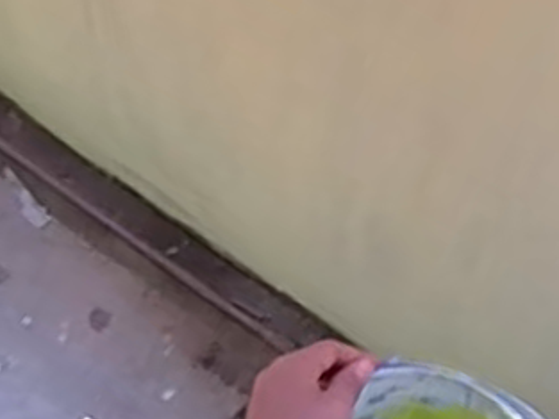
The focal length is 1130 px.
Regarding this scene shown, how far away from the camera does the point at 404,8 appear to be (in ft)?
2.623

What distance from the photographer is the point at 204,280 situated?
49.41 inches

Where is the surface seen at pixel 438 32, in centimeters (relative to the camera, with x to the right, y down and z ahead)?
(10.9, -12.0, 79.6)

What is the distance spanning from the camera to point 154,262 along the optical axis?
127.2 cm

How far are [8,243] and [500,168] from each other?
635mm

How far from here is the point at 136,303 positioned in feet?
4.075

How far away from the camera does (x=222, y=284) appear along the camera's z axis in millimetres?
1253

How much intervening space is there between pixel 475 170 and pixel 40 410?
53.4 cm

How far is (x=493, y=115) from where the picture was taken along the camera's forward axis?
2.714 ft

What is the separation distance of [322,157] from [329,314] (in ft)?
0.744

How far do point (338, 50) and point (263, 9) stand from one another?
0.087 m

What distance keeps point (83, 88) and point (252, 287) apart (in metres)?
0.282

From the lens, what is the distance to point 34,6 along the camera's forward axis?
1.208 m

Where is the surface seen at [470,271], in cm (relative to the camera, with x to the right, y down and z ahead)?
(16.2, 5.4, 96.8)

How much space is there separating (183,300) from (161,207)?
0.109 metres

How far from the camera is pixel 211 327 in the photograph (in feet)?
4.016

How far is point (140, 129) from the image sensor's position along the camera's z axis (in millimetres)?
1216

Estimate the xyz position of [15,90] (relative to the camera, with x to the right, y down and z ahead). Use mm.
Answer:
(-314, -141, 1356)
